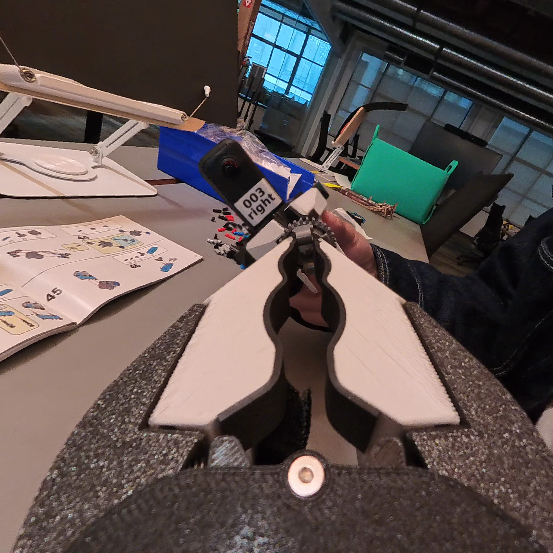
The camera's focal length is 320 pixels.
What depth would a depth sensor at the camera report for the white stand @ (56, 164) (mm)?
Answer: It's about 484 millimeters away.
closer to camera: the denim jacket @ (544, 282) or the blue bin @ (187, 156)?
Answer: I'd say the denim jacket.
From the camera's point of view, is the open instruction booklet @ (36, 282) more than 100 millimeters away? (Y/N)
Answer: Y
